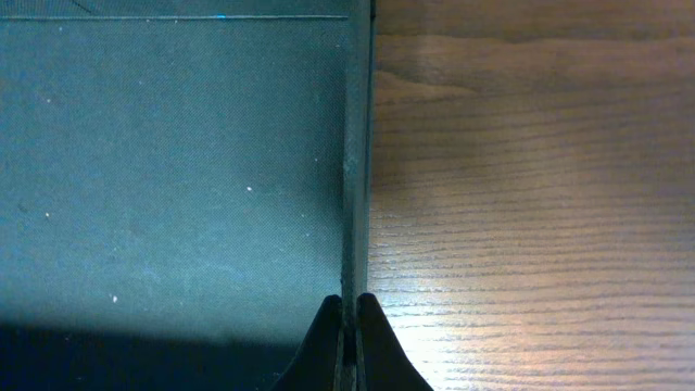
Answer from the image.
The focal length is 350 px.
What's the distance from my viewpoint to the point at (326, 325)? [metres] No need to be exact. 0.08 metres
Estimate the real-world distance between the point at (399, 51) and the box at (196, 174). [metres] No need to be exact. 0.10 metres
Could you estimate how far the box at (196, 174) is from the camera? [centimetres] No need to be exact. 16 centimetres
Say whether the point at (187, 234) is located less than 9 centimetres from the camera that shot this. No
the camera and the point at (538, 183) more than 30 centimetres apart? No
